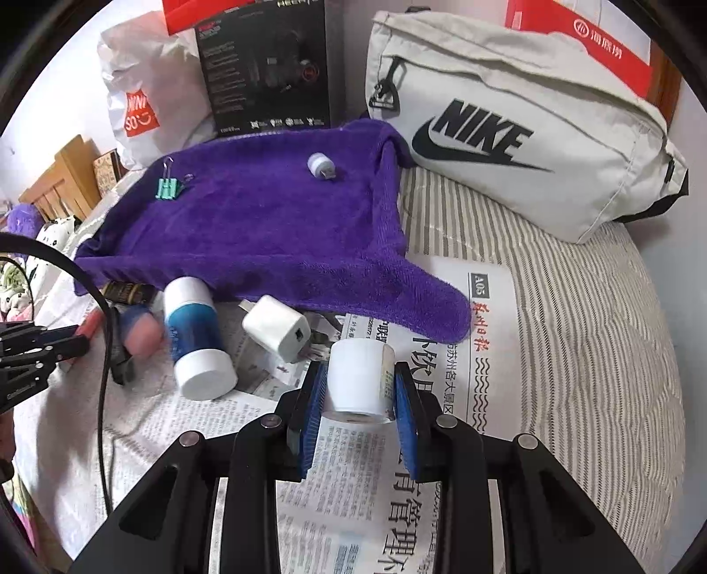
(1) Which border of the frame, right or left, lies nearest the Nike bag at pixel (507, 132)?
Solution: Right
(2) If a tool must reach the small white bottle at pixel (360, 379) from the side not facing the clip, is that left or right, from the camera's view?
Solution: Right
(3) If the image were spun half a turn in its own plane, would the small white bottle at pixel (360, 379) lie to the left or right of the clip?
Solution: Left
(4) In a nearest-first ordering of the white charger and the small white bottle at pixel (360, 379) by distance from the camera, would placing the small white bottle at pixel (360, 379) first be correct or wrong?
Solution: Correct
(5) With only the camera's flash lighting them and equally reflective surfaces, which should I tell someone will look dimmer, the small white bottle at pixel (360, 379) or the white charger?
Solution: The white charger
